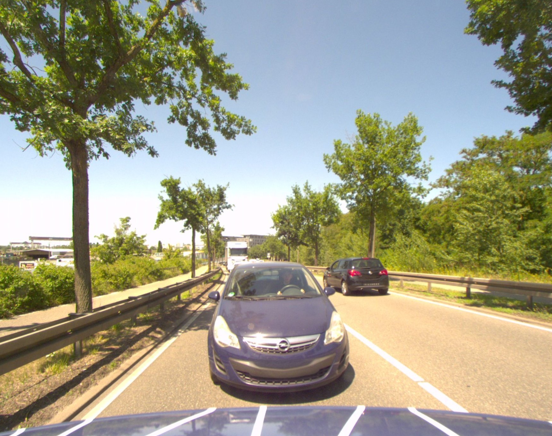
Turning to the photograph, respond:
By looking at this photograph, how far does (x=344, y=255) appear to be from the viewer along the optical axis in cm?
4050

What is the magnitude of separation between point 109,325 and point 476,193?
847 inches

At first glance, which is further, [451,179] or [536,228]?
[451,179]

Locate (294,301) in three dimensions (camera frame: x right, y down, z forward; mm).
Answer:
(264, 1255, 4218)

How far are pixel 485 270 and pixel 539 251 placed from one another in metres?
4.81

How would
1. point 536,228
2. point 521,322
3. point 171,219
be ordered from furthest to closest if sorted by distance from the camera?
point 536,228
point 171,219
point 521,322

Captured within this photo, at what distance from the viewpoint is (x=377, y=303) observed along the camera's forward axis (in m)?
9.73

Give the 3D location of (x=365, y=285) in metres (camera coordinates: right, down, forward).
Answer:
(2.94, 2.26, 9.51)

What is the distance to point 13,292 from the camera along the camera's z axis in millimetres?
7099

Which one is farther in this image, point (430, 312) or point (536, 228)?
point (536, 228)

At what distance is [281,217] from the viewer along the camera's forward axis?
4218 cm

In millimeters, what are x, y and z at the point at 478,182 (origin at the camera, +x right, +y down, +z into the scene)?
(12586, -2067, 19226)

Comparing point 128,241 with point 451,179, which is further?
point 451,179

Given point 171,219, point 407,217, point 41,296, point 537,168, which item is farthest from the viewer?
point 407,217

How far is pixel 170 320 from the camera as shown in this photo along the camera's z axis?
6952 millimetres

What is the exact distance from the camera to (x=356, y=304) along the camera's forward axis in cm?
974

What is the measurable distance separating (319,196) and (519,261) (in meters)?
15.9

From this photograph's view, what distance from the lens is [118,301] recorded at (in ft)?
34.2

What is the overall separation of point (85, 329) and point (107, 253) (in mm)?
20696

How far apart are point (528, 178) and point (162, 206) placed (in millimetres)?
25075

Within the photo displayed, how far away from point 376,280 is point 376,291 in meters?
0.43

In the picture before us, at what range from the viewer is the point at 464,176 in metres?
25.1

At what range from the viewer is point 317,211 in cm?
2891
